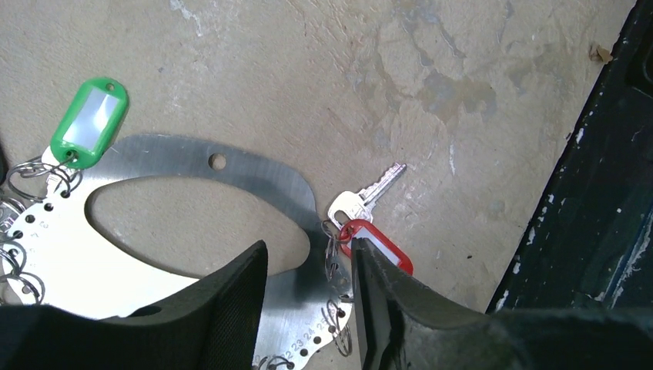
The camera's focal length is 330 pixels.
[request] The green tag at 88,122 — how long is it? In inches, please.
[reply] 2.0 inches
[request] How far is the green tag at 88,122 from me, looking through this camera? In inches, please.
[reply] 6.5 inches
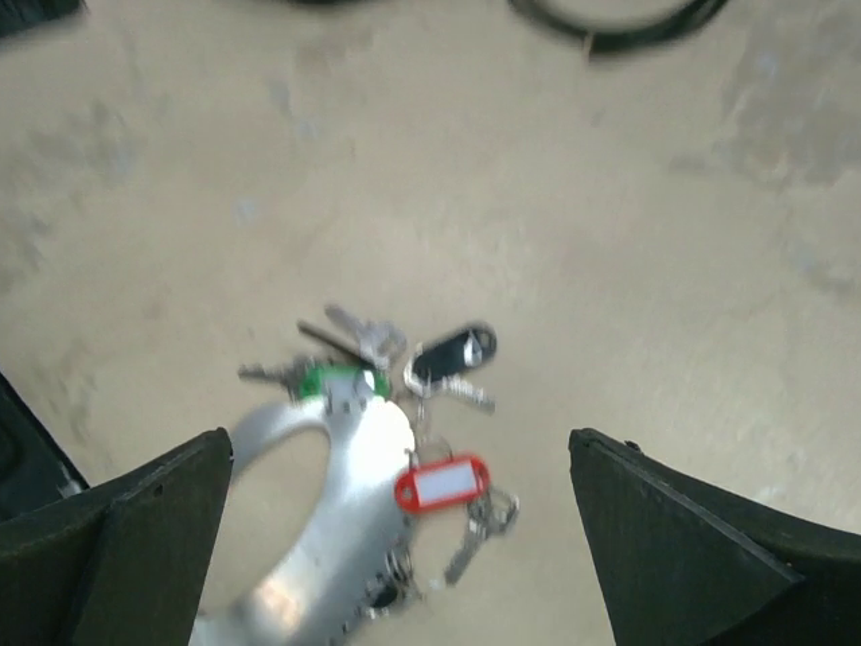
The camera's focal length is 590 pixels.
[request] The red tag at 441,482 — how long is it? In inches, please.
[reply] 2.0 inches
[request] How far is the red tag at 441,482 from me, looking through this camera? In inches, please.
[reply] 11.5 inches
